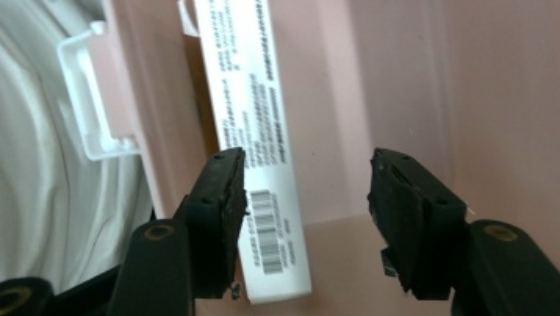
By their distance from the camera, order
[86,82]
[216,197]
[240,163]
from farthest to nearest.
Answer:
[86,82], [240,163], [216,197]

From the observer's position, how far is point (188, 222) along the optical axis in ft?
0.24

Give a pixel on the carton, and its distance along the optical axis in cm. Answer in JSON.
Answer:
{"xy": [249, 83], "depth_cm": 13.2}

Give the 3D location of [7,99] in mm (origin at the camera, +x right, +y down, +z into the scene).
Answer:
(-179, -39, 220)

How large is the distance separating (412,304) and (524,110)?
0.323 ft

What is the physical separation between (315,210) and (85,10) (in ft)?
0.72

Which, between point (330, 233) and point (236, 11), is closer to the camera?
point (236, 11)

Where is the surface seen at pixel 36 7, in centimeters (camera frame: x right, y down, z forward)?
(-16.9, -10.5, 23.2)

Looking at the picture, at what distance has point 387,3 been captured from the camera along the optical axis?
0.704 feet

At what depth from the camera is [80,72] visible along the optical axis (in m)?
0.12

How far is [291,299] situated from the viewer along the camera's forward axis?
14.9cm

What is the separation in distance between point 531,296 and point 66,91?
28.4 centimetres

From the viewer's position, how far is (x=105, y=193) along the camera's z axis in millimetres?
269

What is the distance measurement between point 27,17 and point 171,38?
0.16 metres

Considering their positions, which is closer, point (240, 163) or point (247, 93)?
point (240, 163)

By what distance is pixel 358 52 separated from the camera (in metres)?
0.22

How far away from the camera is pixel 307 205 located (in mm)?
234

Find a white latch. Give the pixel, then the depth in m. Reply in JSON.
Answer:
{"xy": [91, 99], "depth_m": 0.125}

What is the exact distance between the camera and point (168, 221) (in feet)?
0.24
